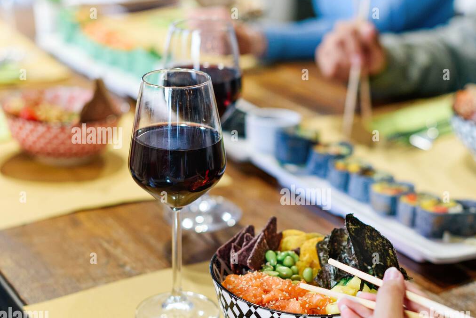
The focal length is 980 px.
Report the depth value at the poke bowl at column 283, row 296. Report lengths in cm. Close to 76.8 centimeters.
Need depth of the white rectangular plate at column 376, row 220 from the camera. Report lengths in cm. About 103.2 centimeters.
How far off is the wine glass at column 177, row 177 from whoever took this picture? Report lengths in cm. Somewhere near 79.1 centimeters.
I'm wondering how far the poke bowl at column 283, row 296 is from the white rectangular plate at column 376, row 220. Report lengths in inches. It comes to 11.3 inches.
